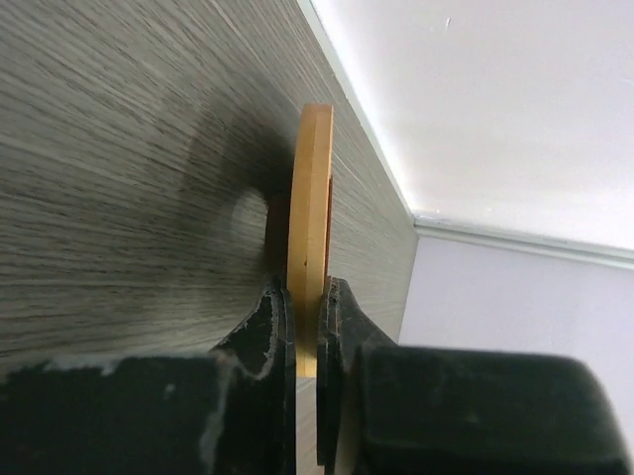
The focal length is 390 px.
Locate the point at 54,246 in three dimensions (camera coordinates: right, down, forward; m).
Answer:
(-0.066, 0.002, 0.097)

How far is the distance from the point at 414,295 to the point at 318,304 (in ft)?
2.459

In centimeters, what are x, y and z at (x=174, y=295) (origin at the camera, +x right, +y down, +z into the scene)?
(-5.2, 2.0, 14.1)

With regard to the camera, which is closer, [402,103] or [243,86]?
[243,86]

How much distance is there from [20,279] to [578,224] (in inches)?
27.34

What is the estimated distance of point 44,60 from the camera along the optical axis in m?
0.088

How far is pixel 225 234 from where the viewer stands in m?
0.165

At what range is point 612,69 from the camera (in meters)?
0.242

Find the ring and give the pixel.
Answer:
[310,208]

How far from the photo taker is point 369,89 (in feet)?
1.041

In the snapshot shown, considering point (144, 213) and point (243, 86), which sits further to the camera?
point (243, 86)

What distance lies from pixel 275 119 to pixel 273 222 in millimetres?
51

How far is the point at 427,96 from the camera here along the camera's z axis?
315mm

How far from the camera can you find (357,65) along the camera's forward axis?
0.937 feet

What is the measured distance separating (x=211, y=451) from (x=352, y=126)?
0.291m

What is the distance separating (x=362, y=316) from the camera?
10.2 centimetres

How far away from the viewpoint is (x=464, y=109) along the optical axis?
0.324 meters

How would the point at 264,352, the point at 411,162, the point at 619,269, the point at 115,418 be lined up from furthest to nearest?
the point at 619,269 → the point at 411,162 → the point at 264,352 → the point at 115,418
